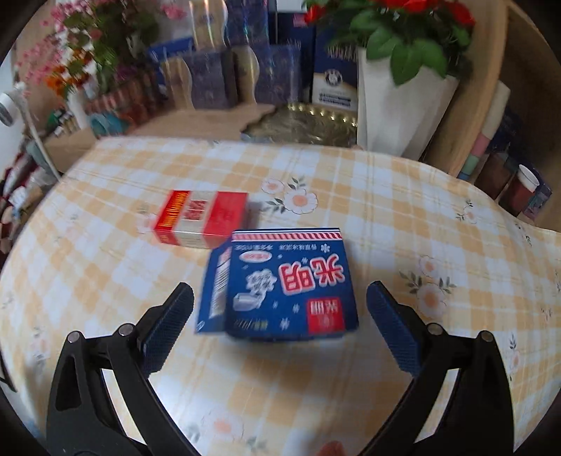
What distance separates the spot at <253, 135> from the camera? (Unit: millimetres) No need to be exact. Tell me briefly.
The camera is 371 millimeters from the spot at <253, 135>.
From the camera, how far is the blue carton at pixel <284, 281>? (Unit: millimetres) No need to be exact. Tell me briefly.
It's 137 millimeters away.
Compute the depth of the red carton at pixel <202, 218> in camera coordinates. (Unit: millimetres) No need to be exact. Tell me briefly.
It's about 189 millimeters away.
what is distance between the spot at <159, 85> and the red carton at pixel <202, 218>
(Unit: millimetres) No need to be exact. Tell me briefly.
I'd say 608 millimeters.
How far does the camera sit from the spot at <331, 274>? (Unit: millimetres) No need to be exact. Tell me briefly.
Looks like 140 millimeters.
